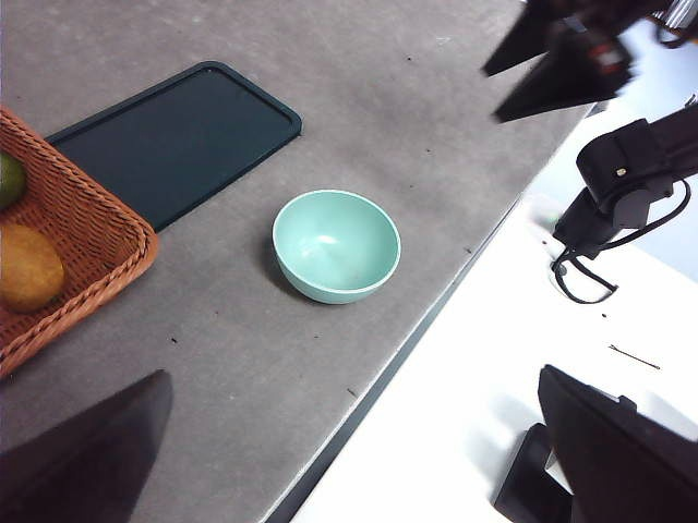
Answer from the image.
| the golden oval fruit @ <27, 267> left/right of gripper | left |
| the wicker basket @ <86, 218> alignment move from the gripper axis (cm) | left by 23.5 / down by 4.4 |
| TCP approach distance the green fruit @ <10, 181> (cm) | 31.7 |
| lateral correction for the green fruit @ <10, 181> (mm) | left by 298 |
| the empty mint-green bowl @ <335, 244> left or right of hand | left |
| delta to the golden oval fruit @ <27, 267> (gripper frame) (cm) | left by 25.0 / down by 6.4 / forward by 24.6 |
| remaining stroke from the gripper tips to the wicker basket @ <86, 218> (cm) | 31.1 |
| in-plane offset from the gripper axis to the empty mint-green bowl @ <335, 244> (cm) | left by 2.4 / down by 9.3 |
